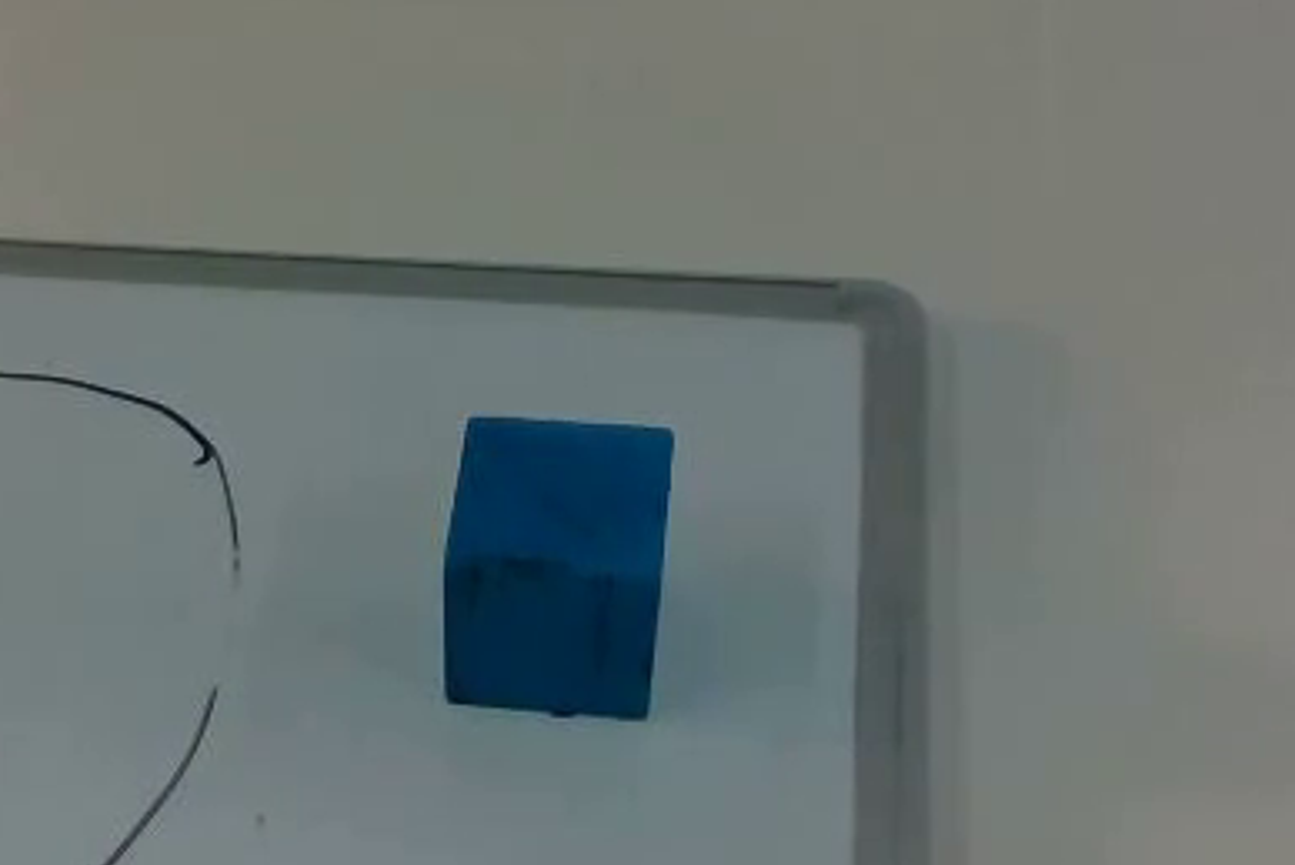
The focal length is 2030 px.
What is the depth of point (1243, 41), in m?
0.65
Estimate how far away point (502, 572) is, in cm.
44.6
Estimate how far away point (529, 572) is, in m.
0.45
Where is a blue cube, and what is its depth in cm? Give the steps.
Pixel: (555, 526)
Edges: (541, 708), (566, 422)
Apparent span = sqrt((566 - 541)**2 + (708 - 422)**2) = 287 px
Actual span ~ 6.7 cm
Depth = focal length * actual span / apparent span = 2030 * 6.7 / 287 = 47.4 cm
